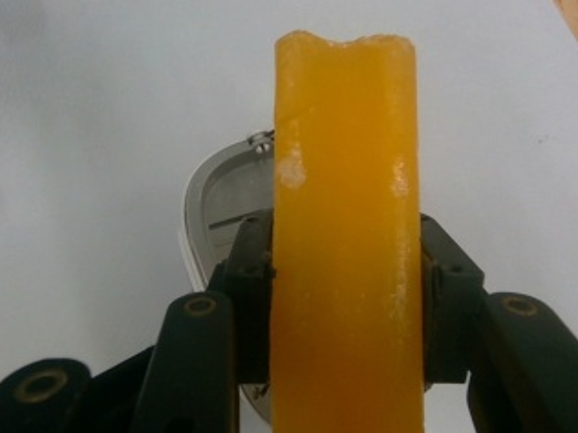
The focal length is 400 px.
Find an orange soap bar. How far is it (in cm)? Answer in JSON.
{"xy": [346, 333], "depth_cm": 7.7}
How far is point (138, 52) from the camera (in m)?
0.23
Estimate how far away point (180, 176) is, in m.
0.22
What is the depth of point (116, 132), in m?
0.22
